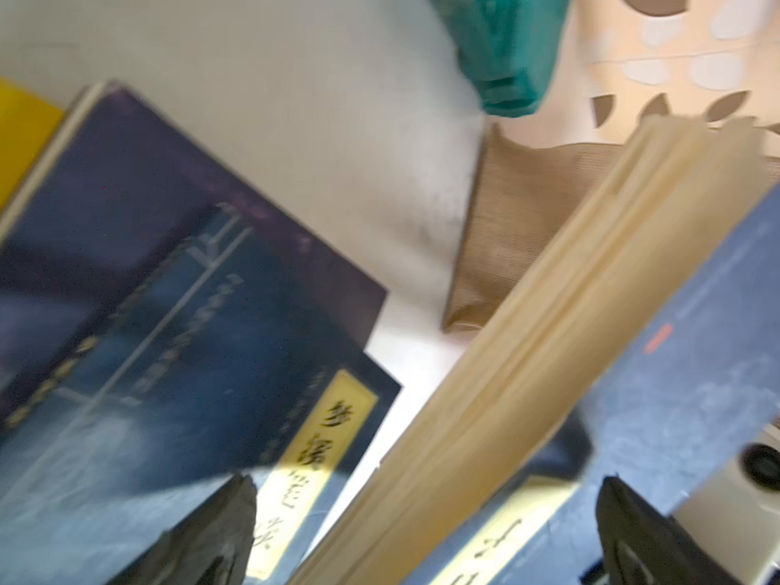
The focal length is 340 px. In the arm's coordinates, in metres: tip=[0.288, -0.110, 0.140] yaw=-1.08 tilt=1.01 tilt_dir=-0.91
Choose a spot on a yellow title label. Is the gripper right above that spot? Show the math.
Yellow title label: at (303, 471)
Spot straight below the gripper: (247, 393)
Error right in the picture ≈ 0.018 m
Error up in the picture ≈ -0.049 m
Picture right, in the arm's axes = (cos(yaw), sin(yaw)) = (cos(-1.08), sin(-1.08)) = (0.471, -0.882)
Picture up, in the arm's axes = (-sin(yaw), cos(yaw)) = (0.882, 0.471)
Move = error right * picture right + error up * picture up = 0.018 * (0.471, -0.882) + (-0.049) * (0.882, 0.471) = (-0.035, -0.039) m
New position = tip + move = (0.288, -0.110) + (-0.035, -0.039) = (0.253, -0.149) m
Length of the move = sqrt((-0.035)^2 + (-0.039)^2) = 0.052 m
Lined up (within 0.02 m)? 0.052 >= 0.02, so no
